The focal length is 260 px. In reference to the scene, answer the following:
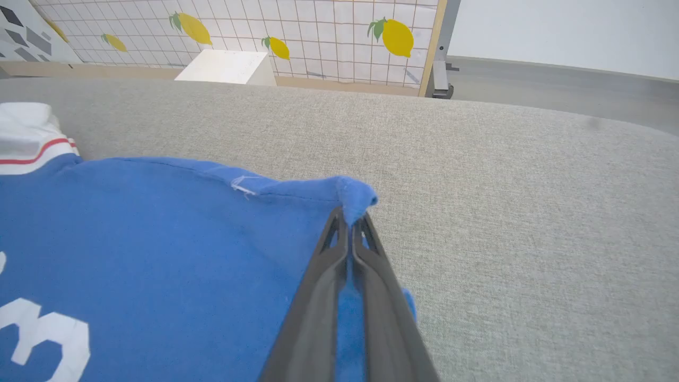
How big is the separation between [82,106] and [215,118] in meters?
0.177

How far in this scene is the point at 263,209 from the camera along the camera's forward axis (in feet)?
0.576

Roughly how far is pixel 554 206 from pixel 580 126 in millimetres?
130

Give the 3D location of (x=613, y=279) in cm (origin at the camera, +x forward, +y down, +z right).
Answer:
(15.9, 5.6, 17.1)

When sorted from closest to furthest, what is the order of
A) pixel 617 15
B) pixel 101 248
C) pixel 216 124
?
1. pixel 101 248
2. pixel 216 124
3. pixel 617 15

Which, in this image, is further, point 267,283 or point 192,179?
point 192,179

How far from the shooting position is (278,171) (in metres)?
0.219

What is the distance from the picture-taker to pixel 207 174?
0.203 metres

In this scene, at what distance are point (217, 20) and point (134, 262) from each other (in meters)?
0.788

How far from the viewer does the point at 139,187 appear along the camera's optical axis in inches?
7.97

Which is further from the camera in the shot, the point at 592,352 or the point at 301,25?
the point at 301,25

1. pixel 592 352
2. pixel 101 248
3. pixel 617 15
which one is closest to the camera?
pixel 592 352

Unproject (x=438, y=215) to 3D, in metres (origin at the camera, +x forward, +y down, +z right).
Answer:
(0.190, 0.019, 0.070)

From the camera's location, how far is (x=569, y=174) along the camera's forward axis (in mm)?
213

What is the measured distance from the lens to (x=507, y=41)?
0.775m

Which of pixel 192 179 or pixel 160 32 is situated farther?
pixel 160 32

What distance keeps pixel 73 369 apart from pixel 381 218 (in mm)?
205

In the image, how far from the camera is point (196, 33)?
0.767 m

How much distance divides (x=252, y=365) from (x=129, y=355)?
73 millimetres

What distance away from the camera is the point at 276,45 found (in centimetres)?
74.7

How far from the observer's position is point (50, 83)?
0.345 meters

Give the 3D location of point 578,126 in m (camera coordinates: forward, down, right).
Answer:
(0.258, -0.064, 0.237)

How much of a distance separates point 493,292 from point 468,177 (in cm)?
9.1
